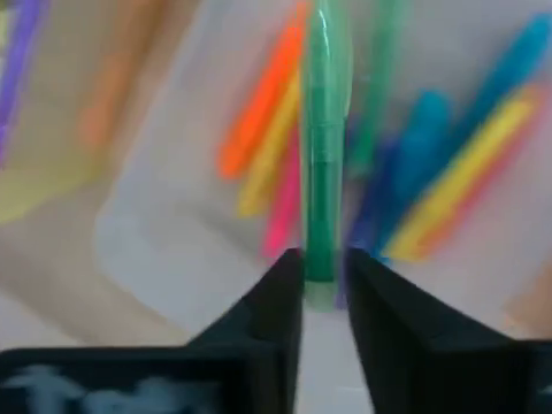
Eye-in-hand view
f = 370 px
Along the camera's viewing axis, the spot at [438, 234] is 16.3cm out.
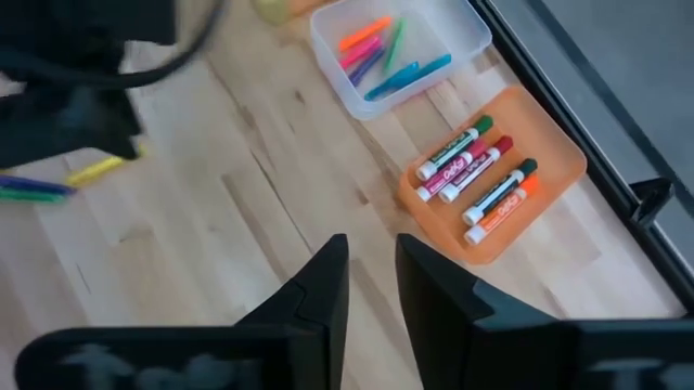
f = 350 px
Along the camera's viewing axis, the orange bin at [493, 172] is 43.3cm out.
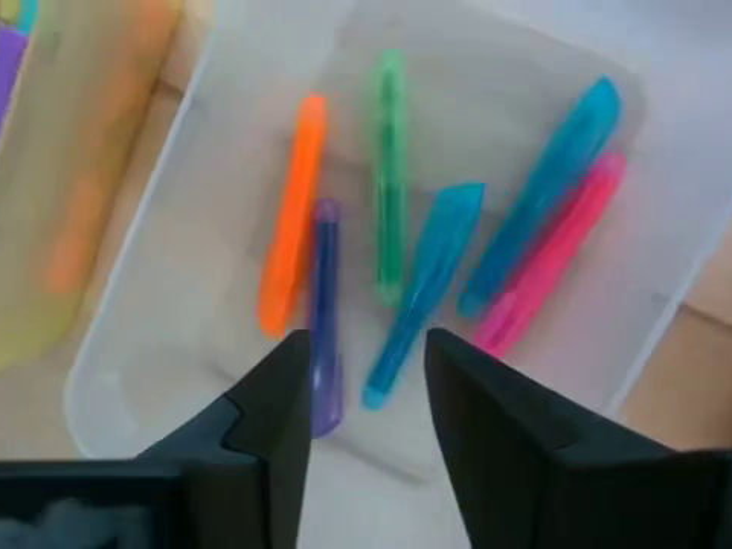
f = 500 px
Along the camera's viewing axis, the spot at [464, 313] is 18.1cm out.
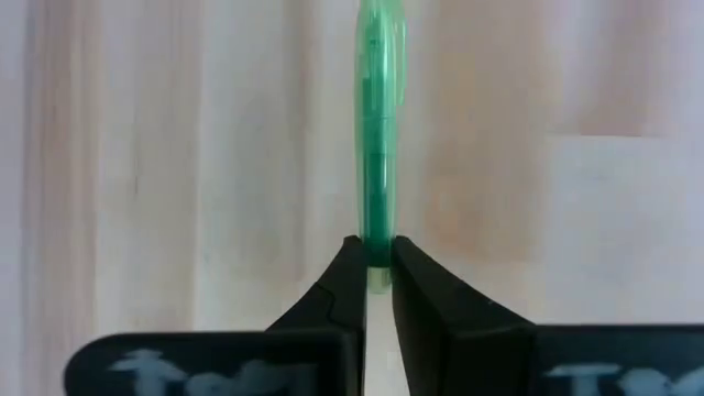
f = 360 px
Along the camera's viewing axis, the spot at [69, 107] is 14.9cm out.
